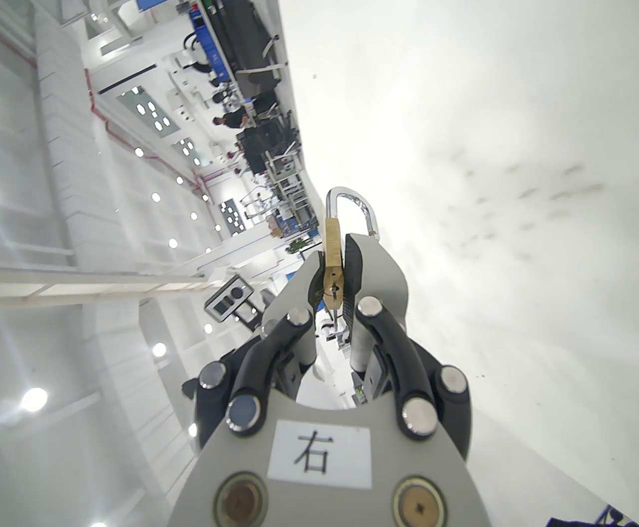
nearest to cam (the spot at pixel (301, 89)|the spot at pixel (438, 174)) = the spot at pixel (438, 174)
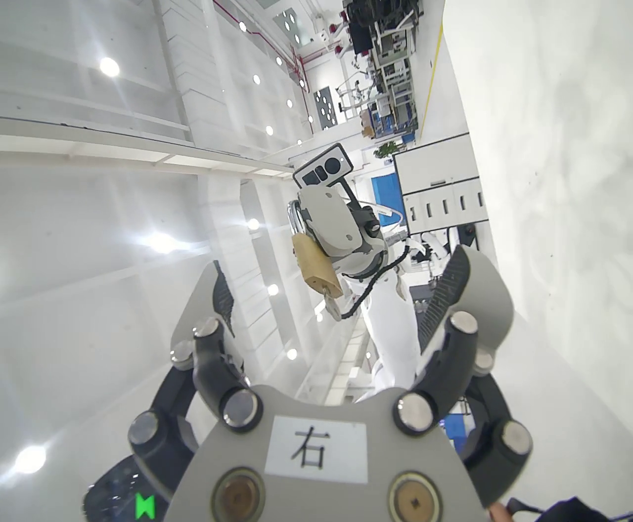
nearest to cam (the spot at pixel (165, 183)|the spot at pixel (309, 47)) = the spot at pixel (165, 183)
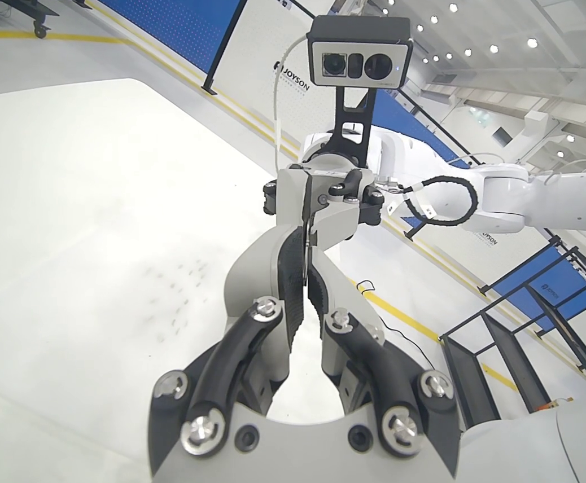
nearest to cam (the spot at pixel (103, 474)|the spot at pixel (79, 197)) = the spot at pixel (103, 474)
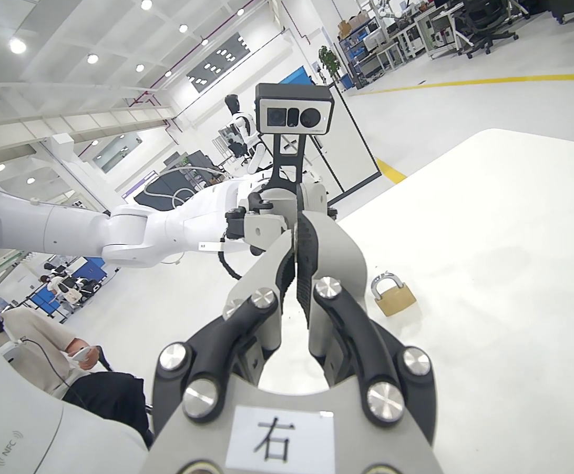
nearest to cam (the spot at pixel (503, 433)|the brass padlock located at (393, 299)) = the spot at pixel (503, 433)
